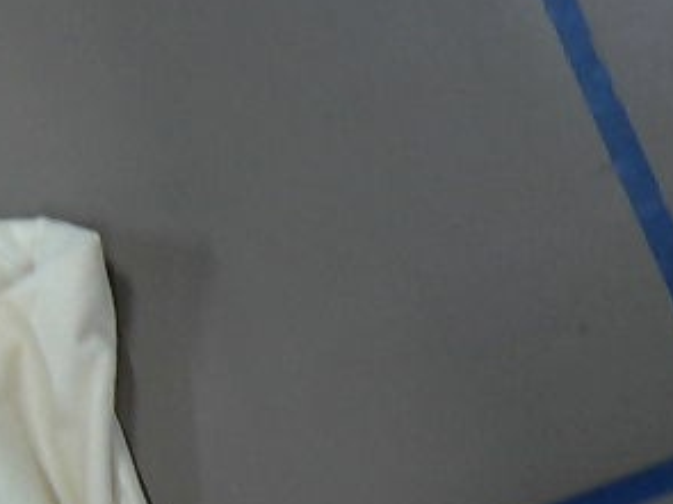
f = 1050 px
> Can you tell how far the point at <370, 468> is from the camera? No need to be exact.
Estimated at 34 centimetres.
> From the point at <420, 131>, how far is the point at <65, 165>? No need to be exact.
About 13 centimetres.
> Less than 17 centimetres from the camera: is that where the point at <420, 131> is? Answer yes or no.
no
> Compute the depth of the point at <65, 90> in camera coordinates. No need to be exact.
Roughly 40 centimetres from the viewpoint.
